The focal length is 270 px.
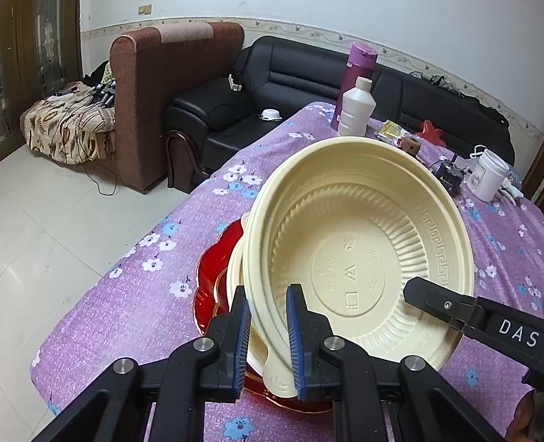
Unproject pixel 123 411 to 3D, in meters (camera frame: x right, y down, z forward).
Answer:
(-0.037, 0.047, 0.046)

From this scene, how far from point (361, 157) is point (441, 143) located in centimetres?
124.3

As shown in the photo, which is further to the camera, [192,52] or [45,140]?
[45,140]

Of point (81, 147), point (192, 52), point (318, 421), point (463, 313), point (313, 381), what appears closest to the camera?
point (313, 381)

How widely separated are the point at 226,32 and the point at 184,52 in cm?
44.3

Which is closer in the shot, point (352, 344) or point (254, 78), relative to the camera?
point (352, 344)

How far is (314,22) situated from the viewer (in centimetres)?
139.4

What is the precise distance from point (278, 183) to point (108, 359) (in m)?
0.20

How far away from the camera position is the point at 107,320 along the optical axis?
19.5 centimetres

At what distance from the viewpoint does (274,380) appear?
3.64 inches

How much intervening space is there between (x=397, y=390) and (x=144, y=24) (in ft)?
9.04

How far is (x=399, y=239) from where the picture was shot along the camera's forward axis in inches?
6.82

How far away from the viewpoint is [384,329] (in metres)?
0.15

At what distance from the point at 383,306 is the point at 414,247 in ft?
0.15

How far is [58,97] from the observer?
5.284 feet

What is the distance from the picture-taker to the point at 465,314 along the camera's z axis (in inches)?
3.78

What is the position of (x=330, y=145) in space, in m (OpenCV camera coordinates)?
(0.031, -0.041, 0.138)

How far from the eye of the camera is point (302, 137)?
1.675 ft

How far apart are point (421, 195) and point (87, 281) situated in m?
1.30

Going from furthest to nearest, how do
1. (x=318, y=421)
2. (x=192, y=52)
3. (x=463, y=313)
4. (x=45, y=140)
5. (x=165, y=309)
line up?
(x=45, y=140), (x=192, y=52), (x=165, y=309), (x=318, y=421), (x=463, y=313)

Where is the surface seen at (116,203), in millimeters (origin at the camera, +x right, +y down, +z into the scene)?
(-907, -102, 1372)

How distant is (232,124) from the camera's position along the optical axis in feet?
4.40
